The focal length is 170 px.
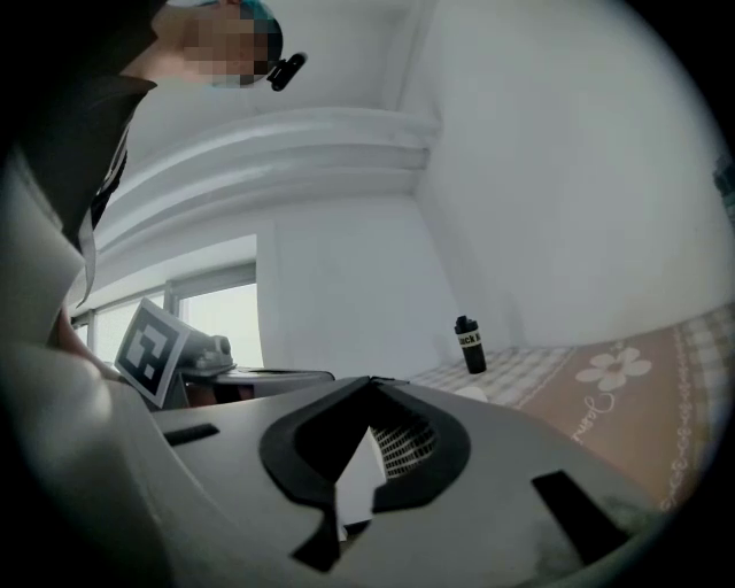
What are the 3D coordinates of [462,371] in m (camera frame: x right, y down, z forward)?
(0.375, 0.325, 0.608)

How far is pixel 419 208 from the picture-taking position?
3.638ft

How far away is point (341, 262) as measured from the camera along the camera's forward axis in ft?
2.98

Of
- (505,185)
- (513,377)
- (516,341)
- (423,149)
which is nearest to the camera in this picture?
(513,377)

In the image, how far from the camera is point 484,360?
21.32 inches

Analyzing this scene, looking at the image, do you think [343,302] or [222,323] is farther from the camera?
[222,323]

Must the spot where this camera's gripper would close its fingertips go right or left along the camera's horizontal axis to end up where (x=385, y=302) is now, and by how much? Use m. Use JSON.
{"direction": "right", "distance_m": 0.092}

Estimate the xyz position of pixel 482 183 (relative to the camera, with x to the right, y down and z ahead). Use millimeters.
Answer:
(487, -459, 590)

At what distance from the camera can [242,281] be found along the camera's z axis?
3.457ft

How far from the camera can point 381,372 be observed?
77.5 centimetres

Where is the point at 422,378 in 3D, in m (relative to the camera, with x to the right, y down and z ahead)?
(0.234, 0.386, 0.695)

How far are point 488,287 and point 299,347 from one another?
917mm

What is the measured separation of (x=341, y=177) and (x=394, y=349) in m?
1.02

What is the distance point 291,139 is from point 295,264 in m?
0.64

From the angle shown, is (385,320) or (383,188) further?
(383,188)

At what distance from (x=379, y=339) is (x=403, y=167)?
0.99m

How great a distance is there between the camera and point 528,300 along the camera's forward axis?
0.51 metres

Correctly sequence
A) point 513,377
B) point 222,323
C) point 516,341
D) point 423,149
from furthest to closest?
point 222,323 → point 423,149 → point 516,341 → point 513,377

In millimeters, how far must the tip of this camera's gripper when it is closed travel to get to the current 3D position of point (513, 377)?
551

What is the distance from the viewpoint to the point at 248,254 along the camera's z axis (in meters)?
1.00

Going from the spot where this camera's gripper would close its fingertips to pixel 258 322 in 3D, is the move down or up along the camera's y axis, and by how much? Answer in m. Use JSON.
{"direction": "down", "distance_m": 0.100}

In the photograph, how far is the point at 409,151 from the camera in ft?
2.71

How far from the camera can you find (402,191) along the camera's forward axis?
1.12m

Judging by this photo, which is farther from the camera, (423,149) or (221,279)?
(221,279)

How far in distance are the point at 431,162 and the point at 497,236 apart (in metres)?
0.61

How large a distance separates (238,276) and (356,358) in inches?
39.47

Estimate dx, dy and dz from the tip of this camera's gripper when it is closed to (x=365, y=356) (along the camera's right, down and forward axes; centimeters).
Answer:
(-0.7, 25.9, 68.0)
